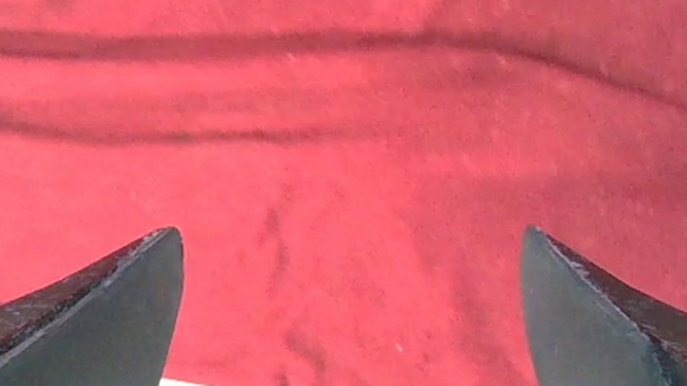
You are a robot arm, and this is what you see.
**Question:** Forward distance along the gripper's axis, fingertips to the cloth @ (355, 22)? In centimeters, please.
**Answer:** 10.2 centimeters.

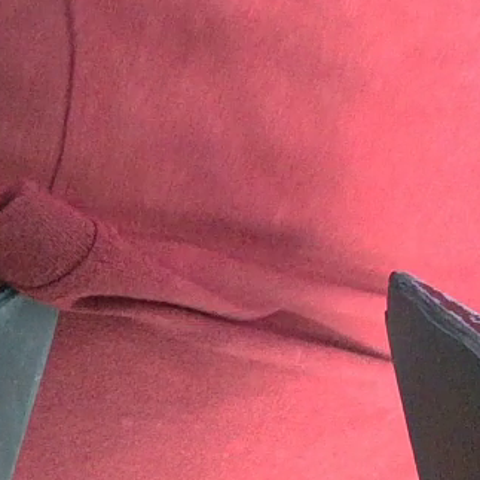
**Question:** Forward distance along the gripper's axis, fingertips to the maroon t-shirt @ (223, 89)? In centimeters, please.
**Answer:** 4.1 centimeters.

